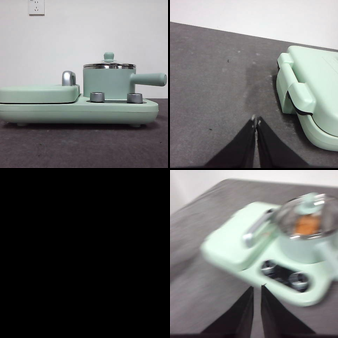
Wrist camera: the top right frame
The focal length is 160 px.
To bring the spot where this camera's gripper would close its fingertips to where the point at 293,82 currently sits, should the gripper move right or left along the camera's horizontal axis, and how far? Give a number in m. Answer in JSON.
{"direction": "right", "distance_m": 0.064}

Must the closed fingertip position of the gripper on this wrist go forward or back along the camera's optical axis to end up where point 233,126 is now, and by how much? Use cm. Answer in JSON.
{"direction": "forward", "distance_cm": 14.2}

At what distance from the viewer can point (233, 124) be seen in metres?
0.269

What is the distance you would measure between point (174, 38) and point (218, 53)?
159 millimetres

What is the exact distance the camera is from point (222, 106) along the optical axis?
0.984ft

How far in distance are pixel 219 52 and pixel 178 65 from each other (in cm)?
13.9

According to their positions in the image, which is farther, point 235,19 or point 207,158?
point 235,19

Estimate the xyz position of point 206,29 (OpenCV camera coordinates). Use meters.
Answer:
(-0.197, -0.226, 0.661)

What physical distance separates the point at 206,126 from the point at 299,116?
0.500 ft

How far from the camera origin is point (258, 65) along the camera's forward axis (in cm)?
46.9

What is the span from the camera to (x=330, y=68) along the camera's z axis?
31.2 cm

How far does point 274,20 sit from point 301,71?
45.1cm

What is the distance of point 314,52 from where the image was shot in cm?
37.7

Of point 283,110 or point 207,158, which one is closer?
point 207,158

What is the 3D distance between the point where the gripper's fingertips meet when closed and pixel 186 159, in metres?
0.142

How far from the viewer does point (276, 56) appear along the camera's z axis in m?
0.545

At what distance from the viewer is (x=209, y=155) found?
21.8cm

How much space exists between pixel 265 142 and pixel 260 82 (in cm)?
31.0

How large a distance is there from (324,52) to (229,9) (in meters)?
0.431

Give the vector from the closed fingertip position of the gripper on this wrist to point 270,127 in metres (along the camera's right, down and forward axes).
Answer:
(0.027, 0.047, 0.155)

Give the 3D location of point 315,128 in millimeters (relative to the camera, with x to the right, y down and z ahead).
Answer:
(85, 62, 221)

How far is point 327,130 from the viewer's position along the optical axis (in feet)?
0.685

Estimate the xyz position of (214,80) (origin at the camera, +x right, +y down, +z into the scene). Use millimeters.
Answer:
(-90, -8, 365)

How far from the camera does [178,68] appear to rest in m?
0.381

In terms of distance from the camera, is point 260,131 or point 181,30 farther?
point 181,30

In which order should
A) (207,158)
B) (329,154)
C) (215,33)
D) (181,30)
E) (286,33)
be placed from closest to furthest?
(207,158) < (329,154) < (181,30) < (215,33) < (286,33)

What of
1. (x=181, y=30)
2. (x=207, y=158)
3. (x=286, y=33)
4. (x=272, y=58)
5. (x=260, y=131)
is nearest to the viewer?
(x=260, y=131)
